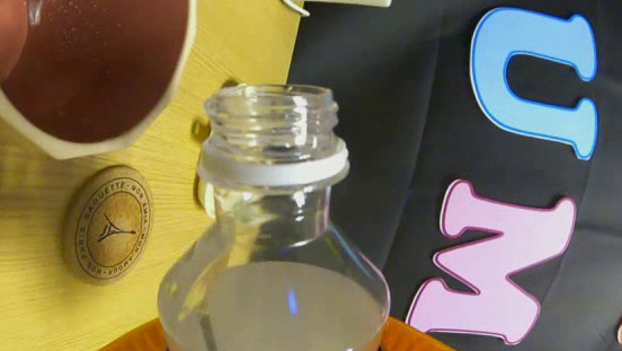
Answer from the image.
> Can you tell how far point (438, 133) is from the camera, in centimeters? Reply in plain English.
The camera is separated from point (438, 133) by 61.5 centimeters.
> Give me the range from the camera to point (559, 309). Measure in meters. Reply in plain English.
The camera is separated from point (559, 309) by 0.589 meters.
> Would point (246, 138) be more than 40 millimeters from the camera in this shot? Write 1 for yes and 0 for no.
1
